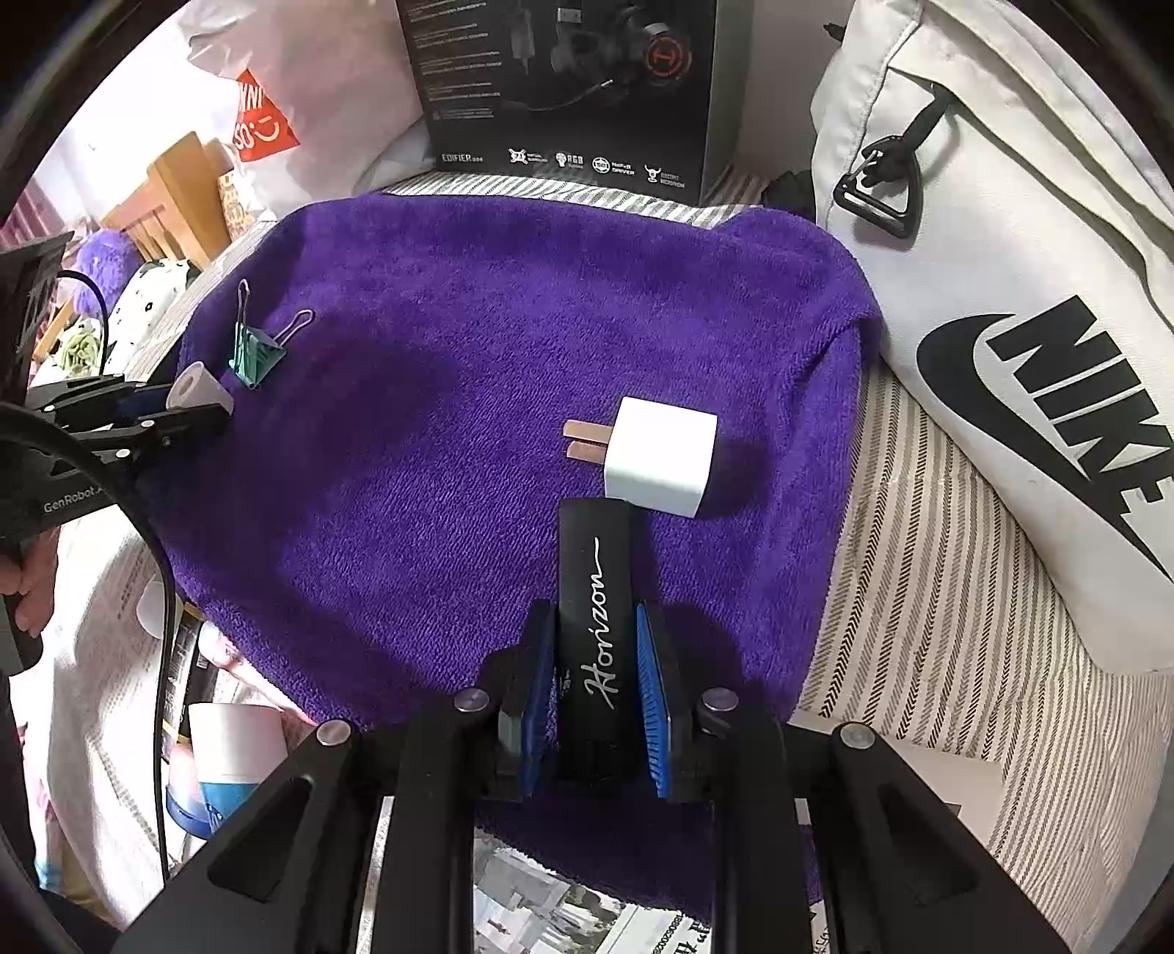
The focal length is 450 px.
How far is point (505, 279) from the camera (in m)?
0.19
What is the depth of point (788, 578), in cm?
10.4
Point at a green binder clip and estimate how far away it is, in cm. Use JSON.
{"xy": [254, 357], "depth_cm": 16.9}
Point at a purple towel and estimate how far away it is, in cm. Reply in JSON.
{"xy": [456, 470], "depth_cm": 15.1}
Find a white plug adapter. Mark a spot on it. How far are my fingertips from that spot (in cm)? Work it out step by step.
Where the fingertips would meet: at (600, 624), depth ≈ 12.9 cm
White plug adapter: at (661, 459), depth ≈ 11.9 cm
Ahead = object depth - fingertip depth = 11.9 - 12.9 = -1.0 cm
Right of the fingertips ≈ 1.6 cm
Down from the fingertips ≈ -4.7 cm
Straight-line distance = sqrt(ahead^2 + right^2 + down^2) = sqrt((-1.0)^2 + 1.6^2 + (-4.7)^2) = 5.1 cm
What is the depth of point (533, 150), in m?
0.23
